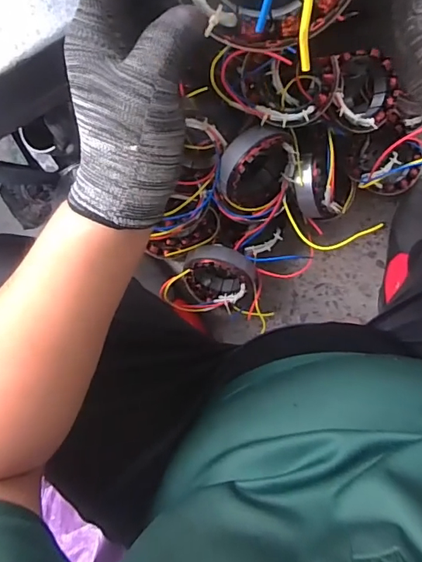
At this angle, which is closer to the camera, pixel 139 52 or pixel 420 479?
pixel 139 52

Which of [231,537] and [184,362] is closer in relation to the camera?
[231,537]

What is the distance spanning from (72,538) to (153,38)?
725mm

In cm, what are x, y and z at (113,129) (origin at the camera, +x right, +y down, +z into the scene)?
(-5.1, -8.0, 23.6)

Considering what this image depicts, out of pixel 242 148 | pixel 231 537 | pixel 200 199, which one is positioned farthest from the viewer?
pixel 200 199

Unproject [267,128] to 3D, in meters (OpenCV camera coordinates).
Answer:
(0.072, -0.195, 0.566)

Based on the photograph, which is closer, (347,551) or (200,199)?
(347,551)

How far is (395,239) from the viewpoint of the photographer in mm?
779

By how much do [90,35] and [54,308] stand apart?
16.3 centimetres

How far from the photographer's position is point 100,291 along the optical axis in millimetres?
301

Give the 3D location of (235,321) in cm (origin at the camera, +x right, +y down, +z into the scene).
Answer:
(4.5, 7.0, 85.6)

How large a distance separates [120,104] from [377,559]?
0.898ft

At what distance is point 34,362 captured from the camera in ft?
1.005

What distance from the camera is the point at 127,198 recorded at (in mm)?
262

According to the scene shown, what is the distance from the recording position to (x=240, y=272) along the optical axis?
2.352 feet

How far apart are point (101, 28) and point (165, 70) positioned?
4.5 cm

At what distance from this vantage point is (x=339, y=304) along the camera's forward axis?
2.751 ft

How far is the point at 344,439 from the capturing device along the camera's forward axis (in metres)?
0.321

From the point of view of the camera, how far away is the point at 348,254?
83.4 centimetres

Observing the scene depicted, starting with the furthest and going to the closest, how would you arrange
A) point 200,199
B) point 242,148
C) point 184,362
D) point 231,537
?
point 200,199 → point 242,148 → point 184,362 → point 231,537

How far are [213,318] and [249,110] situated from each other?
0.412m

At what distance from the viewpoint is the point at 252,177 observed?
634mm

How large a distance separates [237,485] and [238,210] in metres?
0.401
